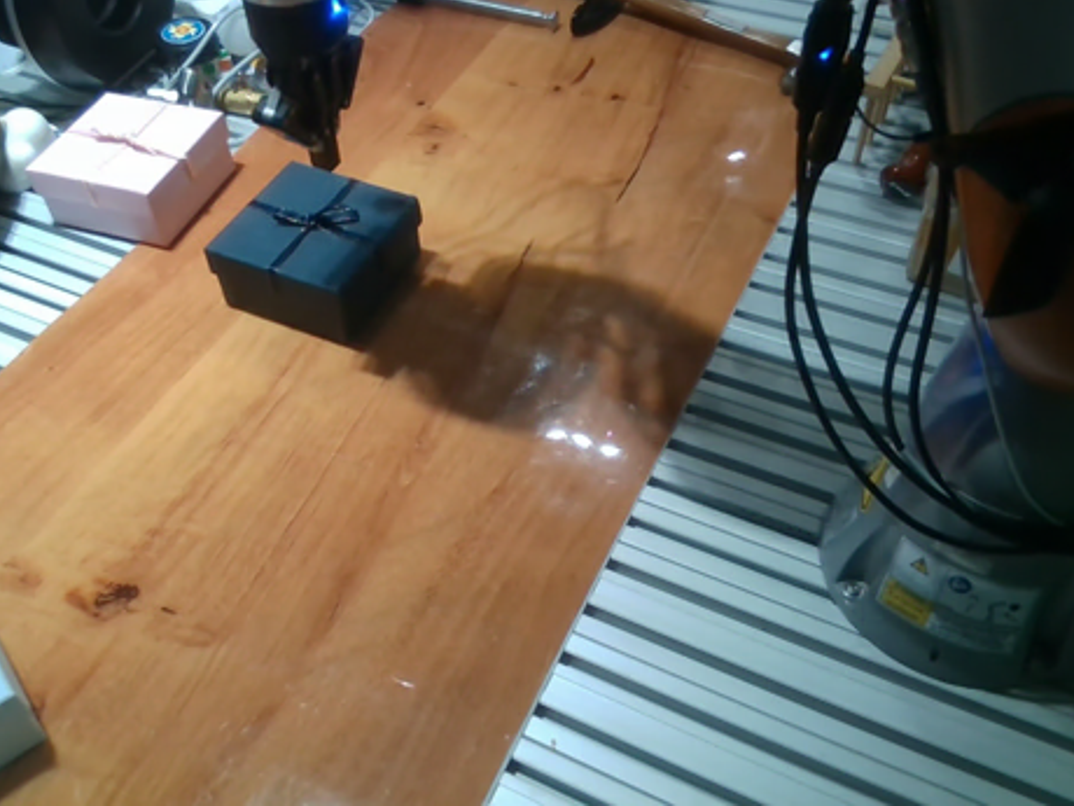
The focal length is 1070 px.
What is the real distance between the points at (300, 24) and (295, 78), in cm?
5.0
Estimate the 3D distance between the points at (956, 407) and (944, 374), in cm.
2.5
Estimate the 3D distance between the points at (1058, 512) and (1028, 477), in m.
0.028
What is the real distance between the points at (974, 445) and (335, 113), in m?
0.548
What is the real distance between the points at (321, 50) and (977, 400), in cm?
51.9
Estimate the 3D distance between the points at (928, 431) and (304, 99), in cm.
51.9
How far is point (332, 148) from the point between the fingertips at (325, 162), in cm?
1.6
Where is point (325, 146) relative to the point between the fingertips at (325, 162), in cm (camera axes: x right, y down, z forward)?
0.5, -0.7, -3.2
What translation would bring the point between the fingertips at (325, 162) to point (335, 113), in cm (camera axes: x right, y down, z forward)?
1.4, -3.2, -3.9
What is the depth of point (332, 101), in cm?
87.2
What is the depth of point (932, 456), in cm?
68.7
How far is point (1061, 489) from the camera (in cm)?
65.1
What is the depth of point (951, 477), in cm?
67.8
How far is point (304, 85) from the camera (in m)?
0.831
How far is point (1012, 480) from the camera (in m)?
0.657
